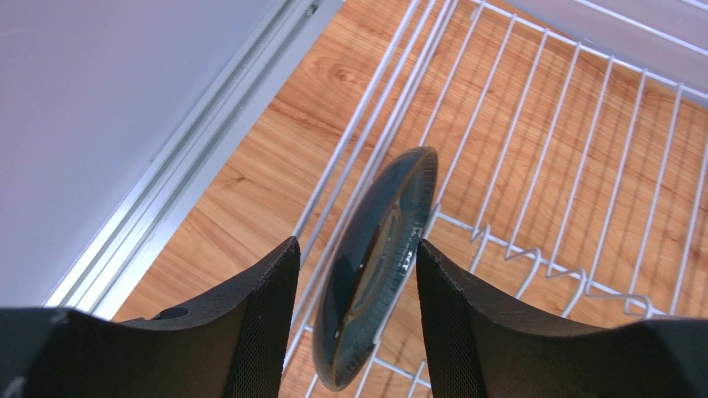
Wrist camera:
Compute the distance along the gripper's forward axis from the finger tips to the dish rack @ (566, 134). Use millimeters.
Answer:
163 mm
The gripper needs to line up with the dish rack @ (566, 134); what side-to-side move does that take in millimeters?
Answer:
Right by 178 mm
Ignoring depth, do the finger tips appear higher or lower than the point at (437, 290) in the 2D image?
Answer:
Higher
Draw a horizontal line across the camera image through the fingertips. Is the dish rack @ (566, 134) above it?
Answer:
Yes
